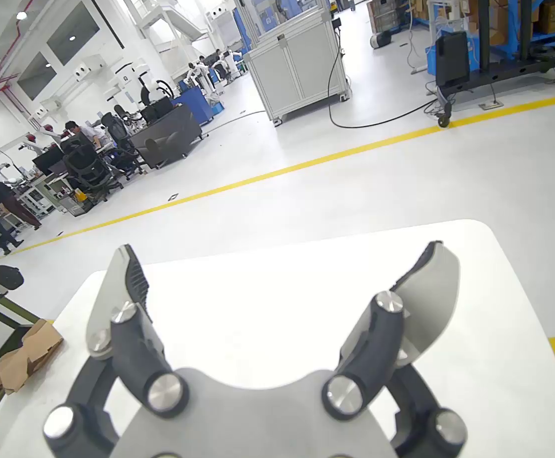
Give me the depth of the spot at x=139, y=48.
4.498 metres.

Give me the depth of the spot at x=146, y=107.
2.794 metres.

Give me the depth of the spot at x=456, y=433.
0.059 metres.

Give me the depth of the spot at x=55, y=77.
4.406 metres.

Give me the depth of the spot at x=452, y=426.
0.061 metres.

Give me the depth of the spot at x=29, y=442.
0.359 metres.

